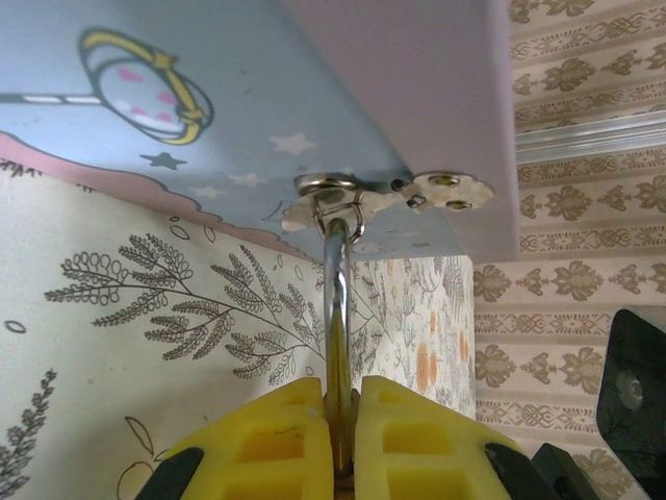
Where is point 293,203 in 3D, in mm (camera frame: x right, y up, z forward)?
(-8, 9, 81)

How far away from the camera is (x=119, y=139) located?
60 mm

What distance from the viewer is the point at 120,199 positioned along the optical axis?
0.274ft

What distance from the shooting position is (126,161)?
67 millimetres

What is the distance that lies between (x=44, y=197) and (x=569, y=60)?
70.5 centimetres

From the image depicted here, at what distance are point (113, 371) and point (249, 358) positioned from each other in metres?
0.044

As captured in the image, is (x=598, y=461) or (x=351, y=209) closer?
(x=351, y=209)

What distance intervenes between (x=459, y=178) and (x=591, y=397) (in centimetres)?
67.0

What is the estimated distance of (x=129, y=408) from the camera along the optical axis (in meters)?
0.082

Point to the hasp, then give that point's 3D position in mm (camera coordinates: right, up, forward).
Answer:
(343, 199), at (1, 9, 74)

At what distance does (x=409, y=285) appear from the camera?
0.290m

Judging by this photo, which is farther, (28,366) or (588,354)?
(588,354)

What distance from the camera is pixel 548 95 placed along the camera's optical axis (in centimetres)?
65.2

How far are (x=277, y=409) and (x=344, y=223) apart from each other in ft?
0.123

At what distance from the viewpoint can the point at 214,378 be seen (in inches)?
4.16

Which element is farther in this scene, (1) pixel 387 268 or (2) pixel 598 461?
(2) pixel 598 461

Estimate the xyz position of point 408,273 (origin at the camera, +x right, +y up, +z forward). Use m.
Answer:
(0.052, -0.016, 0.293)

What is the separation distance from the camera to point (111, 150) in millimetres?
63
